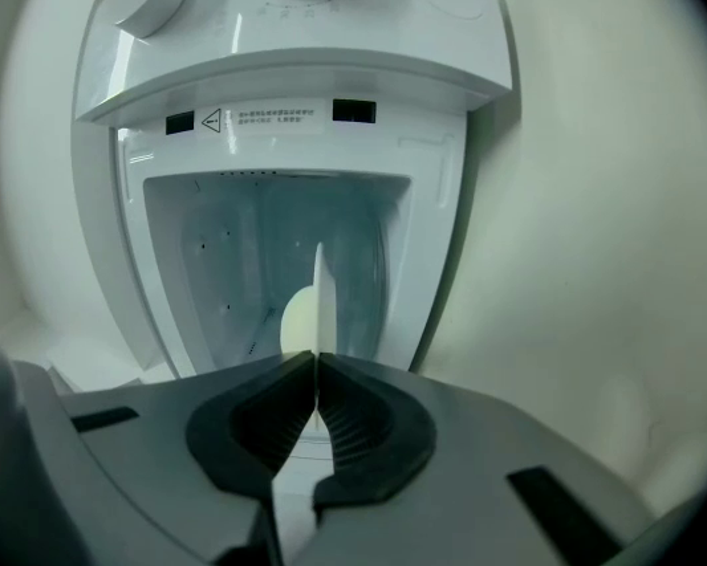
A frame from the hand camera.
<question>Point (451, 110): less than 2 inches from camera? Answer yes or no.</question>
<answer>No</answer>
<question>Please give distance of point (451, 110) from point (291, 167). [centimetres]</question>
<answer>9.4 centimetres</answer>
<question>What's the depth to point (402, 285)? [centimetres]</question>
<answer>13.5 centimetres</answer>
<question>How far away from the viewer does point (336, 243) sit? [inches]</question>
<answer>15.4 inches</answer>
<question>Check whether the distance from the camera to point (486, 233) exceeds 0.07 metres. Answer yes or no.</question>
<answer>Yes</answer>
